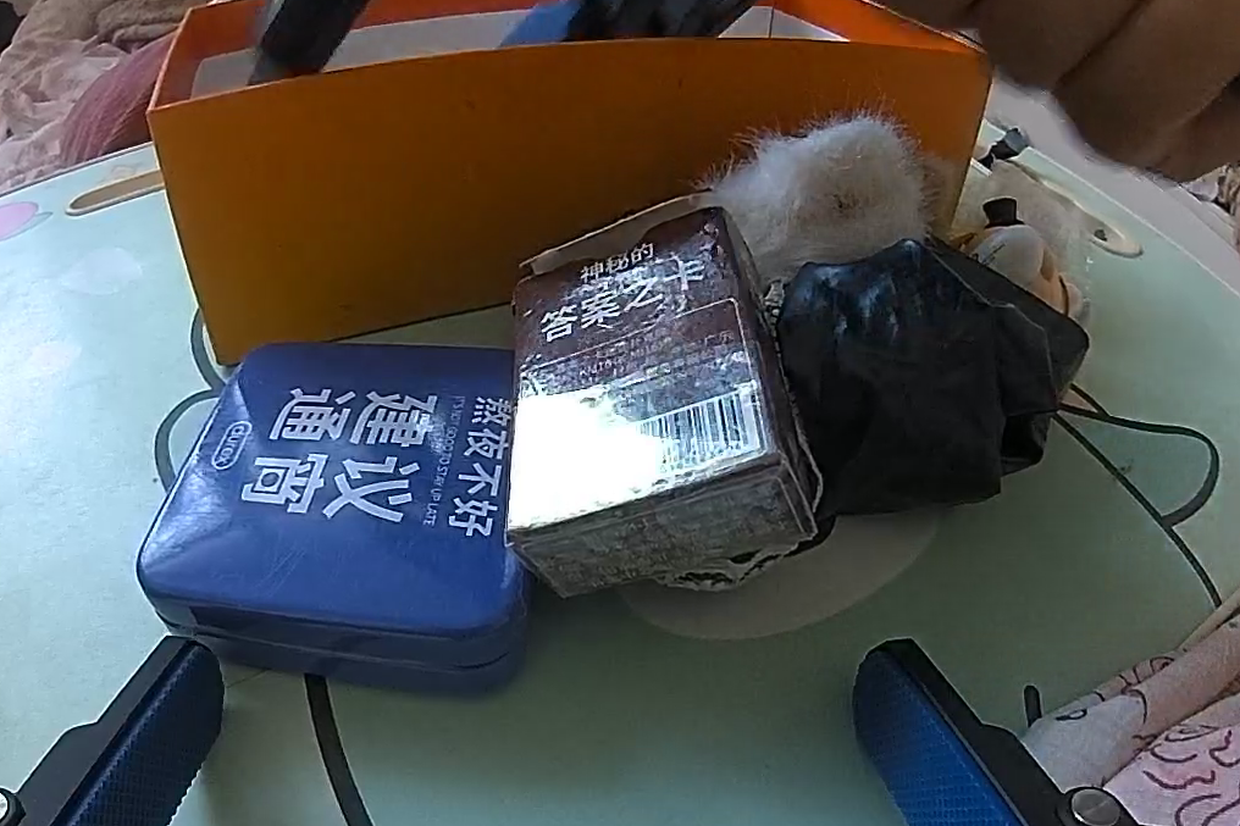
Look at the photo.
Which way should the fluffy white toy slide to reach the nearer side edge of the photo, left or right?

right

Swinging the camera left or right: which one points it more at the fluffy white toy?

right

